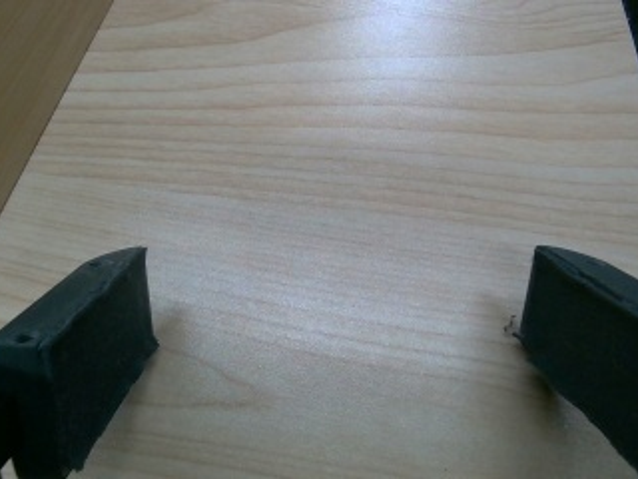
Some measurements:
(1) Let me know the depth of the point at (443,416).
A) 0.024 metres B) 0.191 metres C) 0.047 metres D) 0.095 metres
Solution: D) 0.095 metres
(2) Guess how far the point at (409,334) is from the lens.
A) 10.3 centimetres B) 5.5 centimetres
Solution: A) 10.3 centimetres
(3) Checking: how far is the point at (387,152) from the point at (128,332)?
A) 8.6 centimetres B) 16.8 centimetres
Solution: A) 8.6 centimetres
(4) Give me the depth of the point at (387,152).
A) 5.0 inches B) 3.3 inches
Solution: A) 5.0 inches
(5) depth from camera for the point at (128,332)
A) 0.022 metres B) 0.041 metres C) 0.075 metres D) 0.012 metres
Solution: C) 0.075 metres
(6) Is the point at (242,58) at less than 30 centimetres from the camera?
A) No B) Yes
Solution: B) Yes
